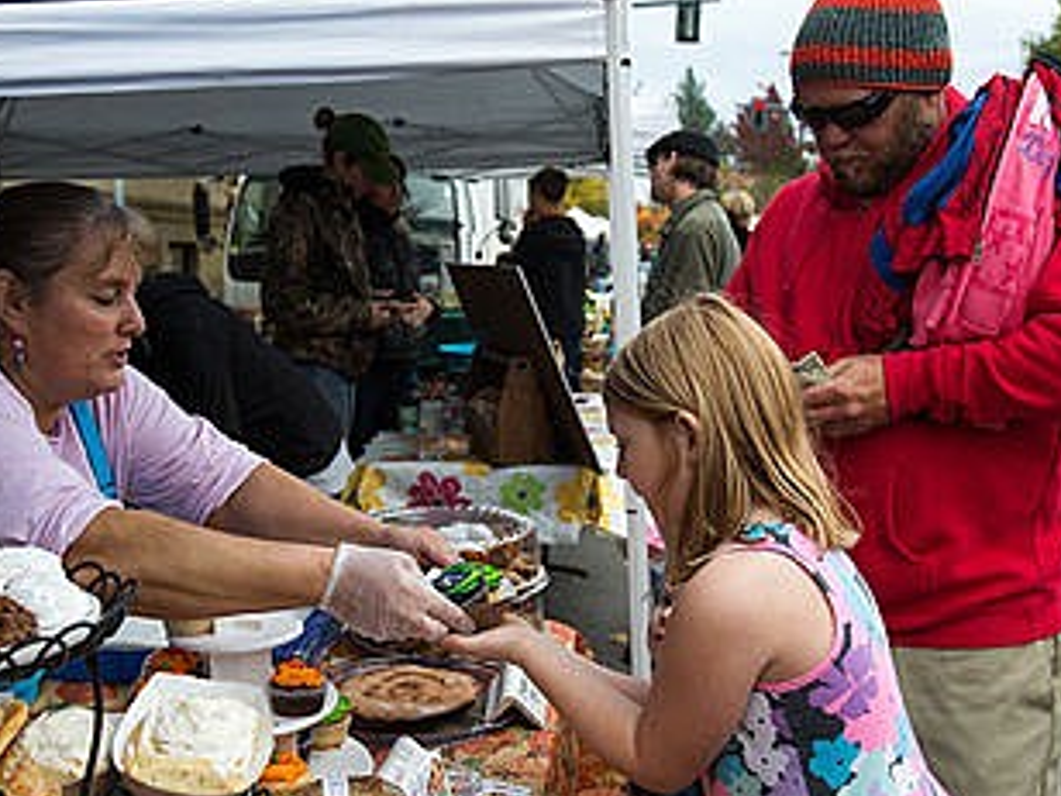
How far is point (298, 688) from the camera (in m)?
1.824
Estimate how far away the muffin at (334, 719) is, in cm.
186.8
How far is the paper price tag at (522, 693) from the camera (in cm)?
219.1
